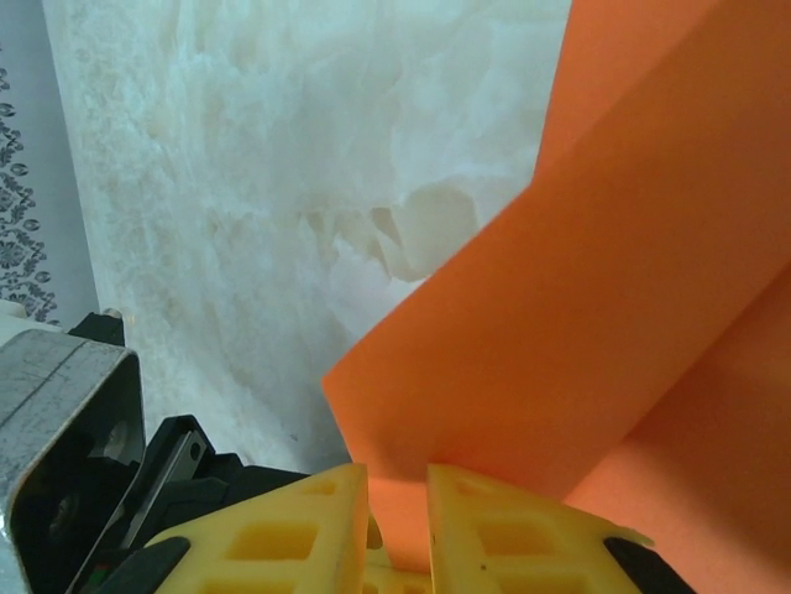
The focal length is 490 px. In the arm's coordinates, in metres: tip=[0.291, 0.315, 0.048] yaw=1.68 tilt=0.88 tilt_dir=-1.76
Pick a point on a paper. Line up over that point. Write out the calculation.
Paper: pixel (593, 322)
Going straight down, the gripper lands at: (416, 477)
Error right in the image ≈ 0.026 m
Error up in the image ≈ 0.034 m
Image right, in the arm's axes = (cos(yaw), sin(yaw)) = (cos(1.68), sin(1.68)) = (-0.109, 0.994)
Image up, in the arm's axes = (-sin(yaw), cos(yaw)) = (-0.994, -0.109)
Move = error right × image right + error up × image up = 0.026 × (-0.109, 0.994) + 0.034 × (-0.994, -0.109) = (-0.037, 0.022) m
Target = tip + move = (0.291, 0.315) + (-0.037, 0.022) = (0.254, 0.337) m
Distance to move = √((-0.037)² + 0.022²) = 0.043 m
Lined up to begin with (within 0.02 m)? 0.043 ≥ 0.02, so no
